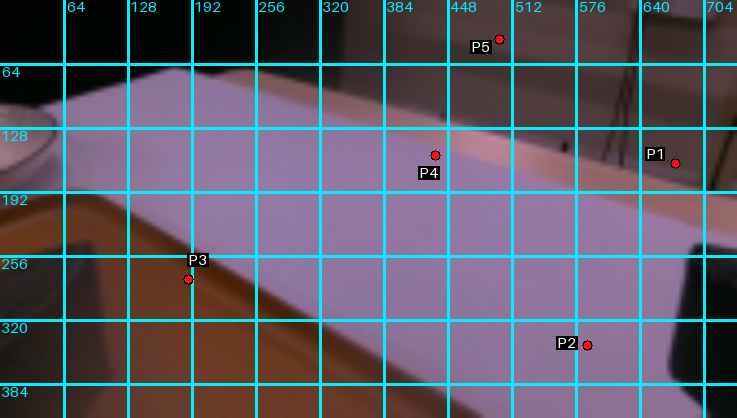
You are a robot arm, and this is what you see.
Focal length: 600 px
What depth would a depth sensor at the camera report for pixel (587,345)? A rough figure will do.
~29 cm

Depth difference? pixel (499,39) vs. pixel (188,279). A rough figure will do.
~127 cm

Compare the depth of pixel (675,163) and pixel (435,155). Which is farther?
Pixel (675,163)

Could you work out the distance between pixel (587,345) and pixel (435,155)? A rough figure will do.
~23 cm

